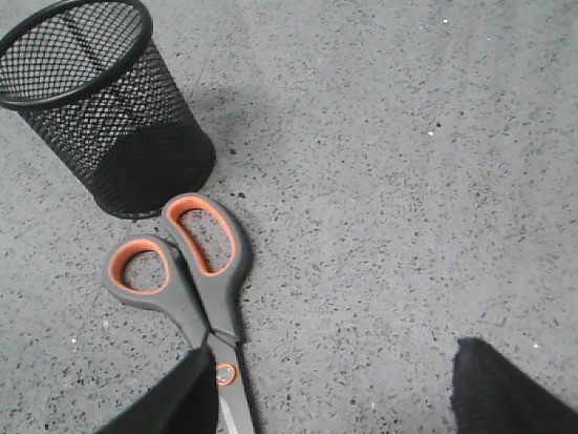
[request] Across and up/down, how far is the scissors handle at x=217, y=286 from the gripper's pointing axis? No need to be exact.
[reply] Left: 6 cm; down: 5 cm
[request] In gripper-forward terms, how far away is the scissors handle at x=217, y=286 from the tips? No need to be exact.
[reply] About 15 cm
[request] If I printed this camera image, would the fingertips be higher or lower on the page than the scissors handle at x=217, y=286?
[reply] Lower
